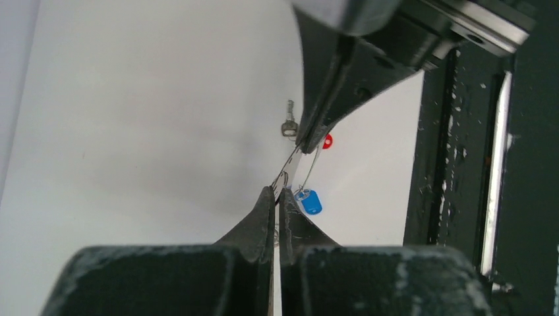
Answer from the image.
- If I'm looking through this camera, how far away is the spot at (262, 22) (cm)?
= 42.3
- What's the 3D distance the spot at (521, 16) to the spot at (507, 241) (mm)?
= 328
